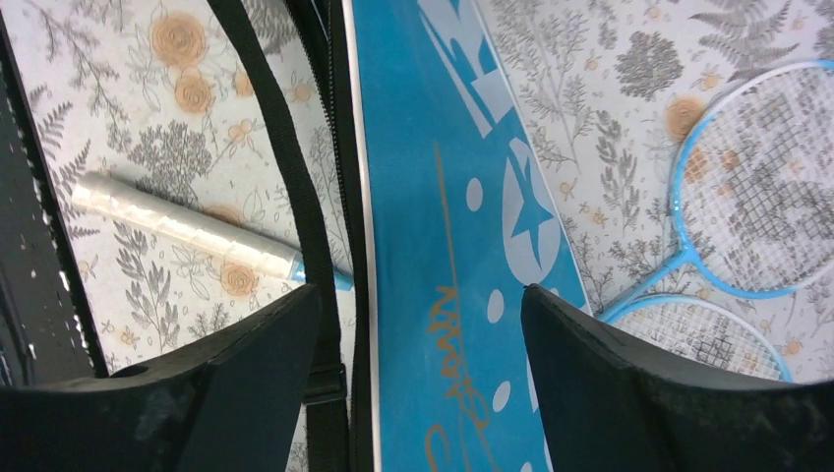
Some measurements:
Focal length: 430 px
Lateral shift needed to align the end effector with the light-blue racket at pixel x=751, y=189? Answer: right: 30.4 centimetres
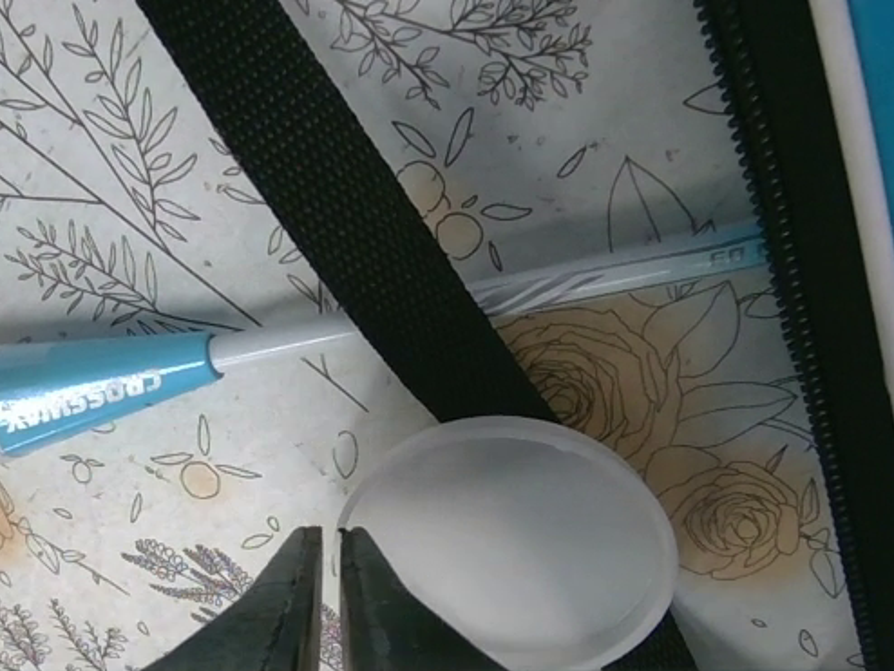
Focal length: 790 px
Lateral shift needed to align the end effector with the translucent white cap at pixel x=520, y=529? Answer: right: 3.7 centimetres
